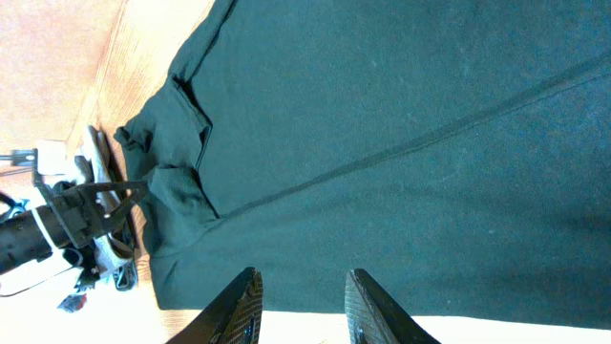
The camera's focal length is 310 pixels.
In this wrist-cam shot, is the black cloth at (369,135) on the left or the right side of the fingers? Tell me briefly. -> Confirmed: right.
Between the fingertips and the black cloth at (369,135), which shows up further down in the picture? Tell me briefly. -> The fingertips are further down in the picture.
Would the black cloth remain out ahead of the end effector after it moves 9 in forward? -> nope
